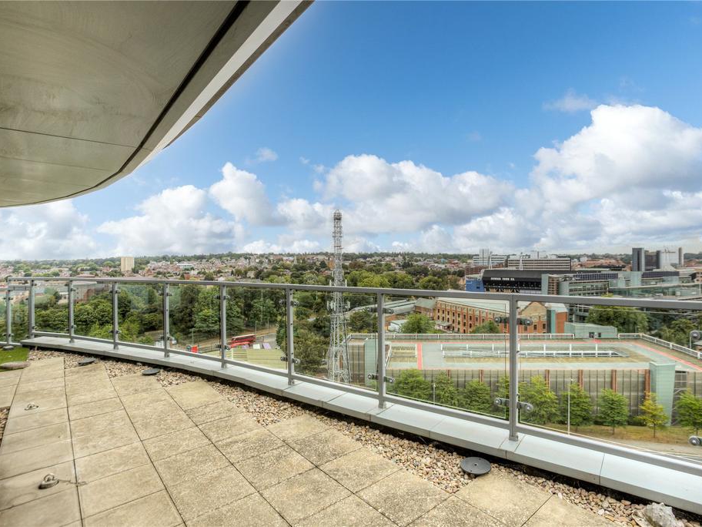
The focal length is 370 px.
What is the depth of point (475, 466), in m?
2.58
